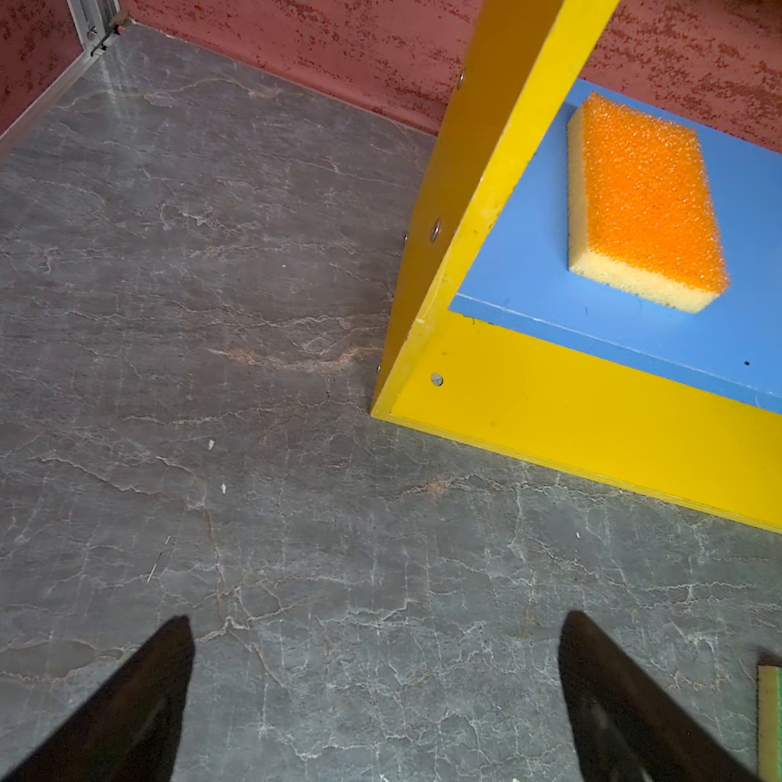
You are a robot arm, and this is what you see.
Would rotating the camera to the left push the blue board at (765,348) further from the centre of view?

yes

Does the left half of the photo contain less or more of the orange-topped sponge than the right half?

less

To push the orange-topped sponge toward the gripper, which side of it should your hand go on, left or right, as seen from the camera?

right

